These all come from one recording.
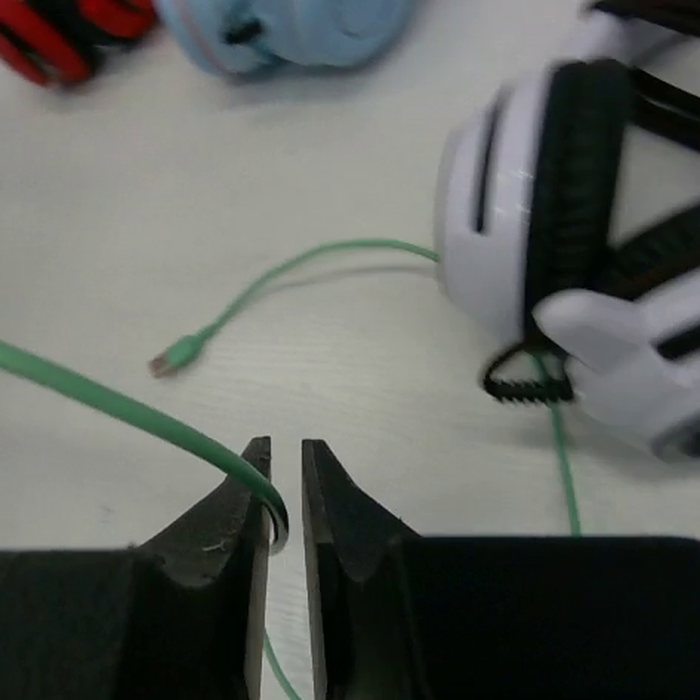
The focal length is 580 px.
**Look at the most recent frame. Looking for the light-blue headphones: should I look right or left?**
Left

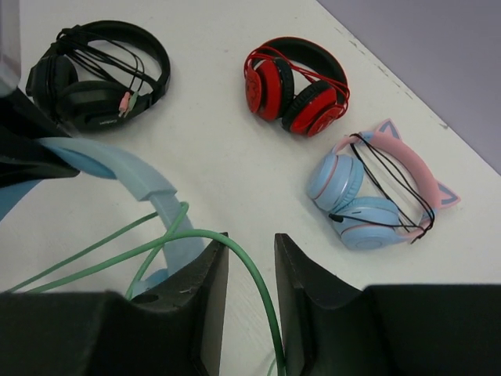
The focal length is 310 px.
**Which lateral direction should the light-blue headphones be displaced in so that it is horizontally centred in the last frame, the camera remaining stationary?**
Left

